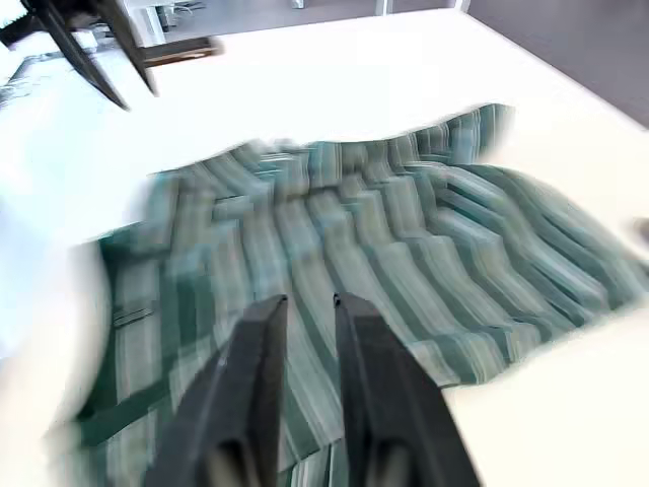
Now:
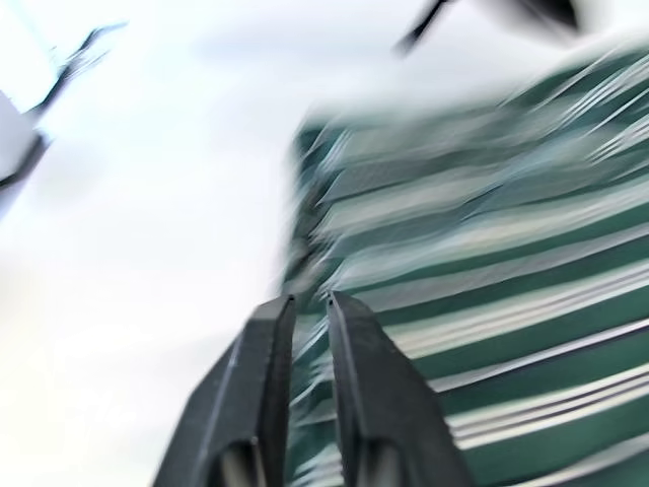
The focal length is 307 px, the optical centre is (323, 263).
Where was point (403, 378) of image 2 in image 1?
on the gripper
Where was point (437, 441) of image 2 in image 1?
on the gripper
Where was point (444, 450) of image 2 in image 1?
on the gripper
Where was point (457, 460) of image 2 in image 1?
on the gripper
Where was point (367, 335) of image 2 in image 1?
on the gripper
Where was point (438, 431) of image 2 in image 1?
on the gripper
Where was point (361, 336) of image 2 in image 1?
on the gripper
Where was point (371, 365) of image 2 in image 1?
on the gripper
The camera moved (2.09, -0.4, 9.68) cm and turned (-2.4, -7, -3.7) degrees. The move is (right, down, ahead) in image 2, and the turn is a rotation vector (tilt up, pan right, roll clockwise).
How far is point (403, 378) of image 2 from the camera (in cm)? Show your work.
Match in image 1: it moves with the camera, so can't triangulate
Depth ≈ 6.2 cm
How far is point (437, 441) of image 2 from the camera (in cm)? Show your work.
Match in image 1: it moves with the camera, so can't triangulate
Depth ≈ 5.2 cm
